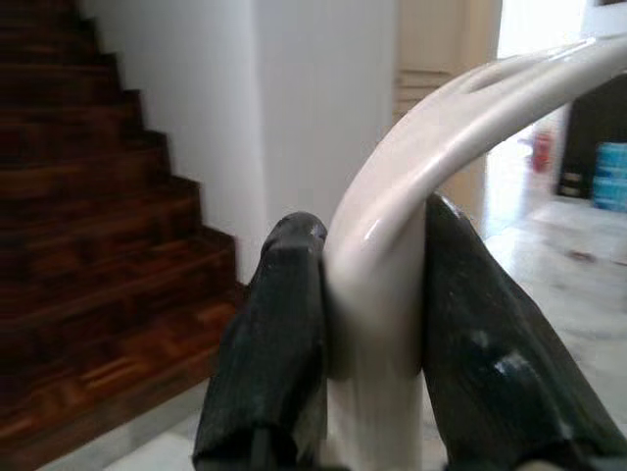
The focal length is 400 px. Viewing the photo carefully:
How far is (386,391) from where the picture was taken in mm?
77

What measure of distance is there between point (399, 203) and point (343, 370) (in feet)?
0.12

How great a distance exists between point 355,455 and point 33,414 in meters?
1.03

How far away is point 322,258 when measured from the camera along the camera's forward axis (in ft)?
0.23

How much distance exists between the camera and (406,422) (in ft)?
0.27

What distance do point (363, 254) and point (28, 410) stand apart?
3.540ft

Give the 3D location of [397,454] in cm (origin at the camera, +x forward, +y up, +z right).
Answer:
(9.1, -5.3, 2.0)

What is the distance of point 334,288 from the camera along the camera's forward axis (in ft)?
0.22

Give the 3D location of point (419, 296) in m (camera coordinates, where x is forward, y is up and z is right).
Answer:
(0.068, -0.012, 0.018)

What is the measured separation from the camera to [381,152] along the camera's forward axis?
2.78 inches

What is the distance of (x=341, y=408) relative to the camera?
0.271 ft

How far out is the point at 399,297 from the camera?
66mm

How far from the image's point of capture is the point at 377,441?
87 mm

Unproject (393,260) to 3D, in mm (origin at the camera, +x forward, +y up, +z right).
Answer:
(63, -5, 13)

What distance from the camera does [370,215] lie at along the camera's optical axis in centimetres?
6.4
